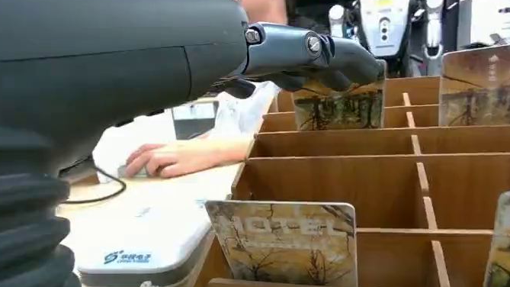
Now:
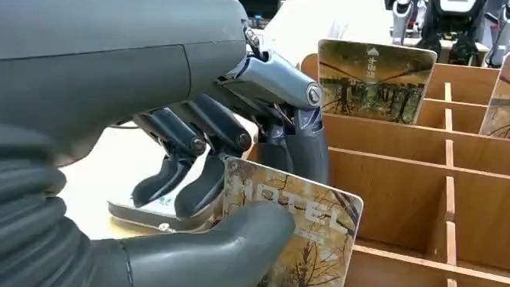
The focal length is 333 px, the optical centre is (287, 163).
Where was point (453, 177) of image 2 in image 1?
[422, 162]
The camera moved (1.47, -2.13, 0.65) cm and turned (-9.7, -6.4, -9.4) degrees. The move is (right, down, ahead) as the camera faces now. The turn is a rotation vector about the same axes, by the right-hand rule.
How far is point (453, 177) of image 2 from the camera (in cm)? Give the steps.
Match in image 1: (422, 162)
Lens distortion: small
With the camera's turn undone = (422, 162) rotated by (9.7, 6.4, 9.4) degrees = (472, 131)
Shift in y = 131 − 177 = -46 px
Pixels from centre = 131 − 163 = -32 px
Depth = (focal length × move down − pixels from centre × move ahead) ÷ shift = (333 × (-2.13) − (-32) × 0.65) ÷ (-46) = (-709.29 − (-20.8)) ÷ (-46) = -688.49 ÷ (-46) = 15.0 cm
